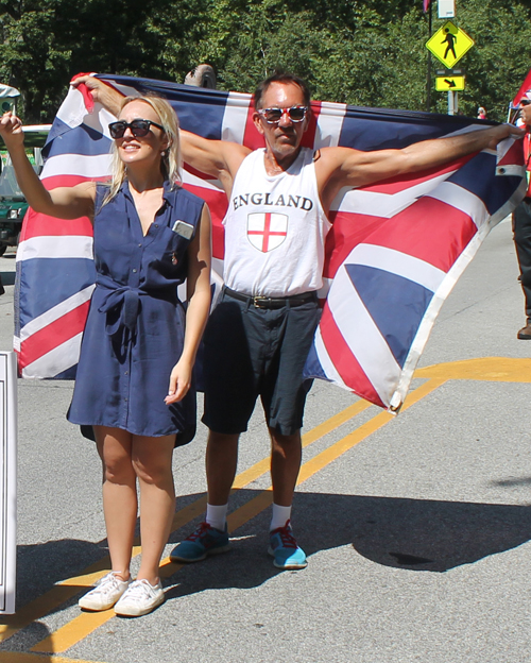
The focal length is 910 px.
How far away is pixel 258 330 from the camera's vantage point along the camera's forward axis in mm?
3805

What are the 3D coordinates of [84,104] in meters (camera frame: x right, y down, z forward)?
(-0.85, -1.07, 4.29)

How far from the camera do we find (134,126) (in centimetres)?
336

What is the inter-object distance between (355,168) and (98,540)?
2.07m

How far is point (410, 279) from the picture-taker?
12.8 ft

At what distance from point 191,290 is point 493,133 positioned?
159 centimetres

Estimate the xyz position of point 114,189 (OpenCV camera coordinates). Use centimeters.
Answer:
(-58, -54, 351)

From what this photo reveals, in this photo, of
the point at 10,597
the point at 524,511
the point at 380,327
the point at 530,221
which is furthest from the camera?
the point at 530,221

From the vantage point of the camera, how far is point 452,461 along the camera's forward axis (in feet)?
17.7

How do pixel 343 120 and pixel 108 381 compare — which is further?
pixel 343 120

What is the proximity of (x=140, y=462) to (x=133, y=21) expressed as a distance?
34058 millimetres

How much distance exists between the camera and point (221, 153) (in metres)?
4.09

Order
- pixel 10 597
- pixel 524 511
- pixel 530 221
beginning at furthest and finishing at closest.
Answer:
pixel 530 221 > pixel 524 511 > pixel 10 597

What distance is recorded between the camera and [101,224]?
11.4 feet

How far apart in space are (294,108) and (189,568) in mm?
1993

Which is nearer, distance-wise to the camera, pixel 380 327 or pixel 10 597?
pixel 10 597

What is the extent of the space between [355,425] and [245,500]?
1.59 meters

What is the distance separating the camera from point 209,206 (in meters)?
4.39

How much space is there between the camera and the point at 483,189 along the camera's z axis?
4.12 meters

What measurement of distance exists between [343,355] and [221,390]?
0.54m

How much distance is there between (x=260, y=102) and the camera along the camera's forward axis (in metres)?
3.77

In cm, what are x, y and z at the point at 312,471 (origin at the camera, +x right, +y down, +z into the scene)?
(27, 81, 528)
